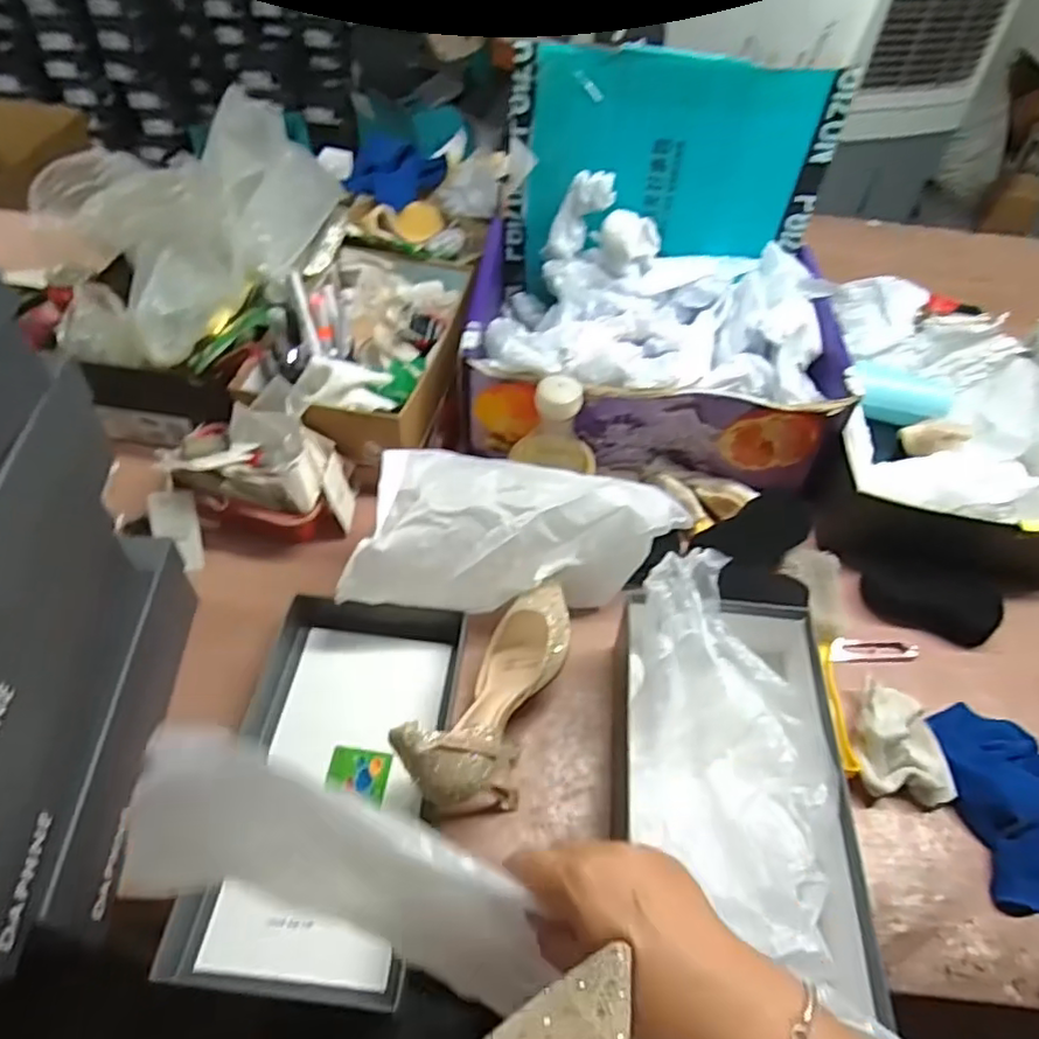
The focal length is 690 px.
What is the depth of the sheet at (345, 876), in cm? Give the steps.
Edges: (126, 836), (559, 974)
Real span ≈ 24.3 cm
Apparent span = √((559 - 126)² + (974 - 836)²) = 454 px
Depth = focal length × real span / apparent span = 690 × 24.3 / 454 = 36.9 cm
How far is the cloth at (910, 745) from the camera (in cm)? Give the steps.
Edges: (873, 681), (915, 805)
Real span ≈ 11.3 cm
Apparent span = √((915 - 873)² + (805 - 681)²) = 131 px
Depth = focal length × real span / apparent span = 690 × 11.3 / 131 = 59.5 cm
